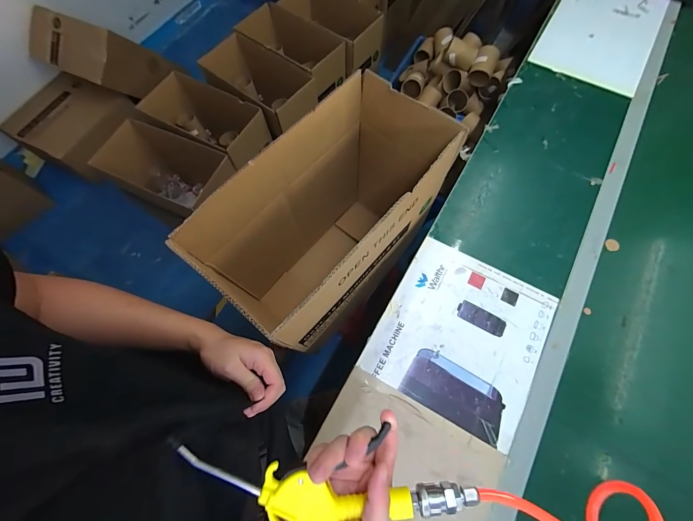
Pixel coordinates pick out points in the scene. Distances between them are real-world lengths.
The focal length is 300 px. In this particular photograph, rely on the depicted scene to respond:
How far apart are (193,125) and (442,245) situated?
4.090ft

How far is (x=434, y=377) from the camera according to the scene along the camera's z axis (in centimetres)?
56.5

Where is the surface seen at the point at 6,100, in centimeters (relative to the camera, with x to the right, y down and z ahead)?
(-161.6, -76.0, 141.4)

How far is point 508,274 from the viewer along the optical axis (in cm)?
63.1

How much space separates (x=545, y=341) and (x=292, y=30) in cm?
154.0

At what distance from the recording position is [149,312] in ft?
1.258

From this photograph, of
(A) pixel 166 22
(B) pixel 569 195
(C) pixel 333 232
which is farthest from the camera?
(A) pixel 166 22

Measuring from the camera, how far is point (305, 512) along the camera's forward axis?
258 millimetres

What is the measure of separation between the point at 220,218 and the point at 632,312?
834mm

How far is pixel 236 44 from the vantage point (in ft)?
4.398

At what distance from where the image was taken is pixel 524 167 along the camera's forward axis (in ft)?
2.373

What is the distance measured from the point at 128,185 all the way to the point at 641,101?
1.622 metres

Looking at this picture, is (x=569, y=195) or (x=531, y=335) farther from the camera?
(x=569, y=195)

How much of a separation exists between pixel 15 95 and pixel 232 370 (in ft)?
6.645

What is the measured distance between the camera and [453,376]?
56.3 cm

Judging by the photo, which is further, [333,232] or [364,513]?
[333,232]

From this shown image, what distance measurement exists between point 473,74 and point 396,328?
3.499ft

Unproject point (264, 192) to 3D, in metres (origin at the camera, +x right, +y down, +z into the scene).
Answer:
(-0.162, -0.134, 0.588)

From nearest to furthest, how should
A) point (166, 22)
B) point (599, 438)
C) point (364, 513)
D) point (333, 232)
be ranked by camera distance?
point (364, 513)
point (599, 438)
point (333, 232)
point (166, 22)

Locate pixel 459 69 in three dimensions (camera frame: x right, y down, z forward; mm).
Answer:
(439, -739, 1153)

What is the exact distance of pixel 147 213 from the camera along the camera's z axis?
1.505m

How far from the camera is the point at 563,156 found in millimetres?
724

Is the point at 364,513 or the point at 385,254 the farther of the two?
the point at 385,254
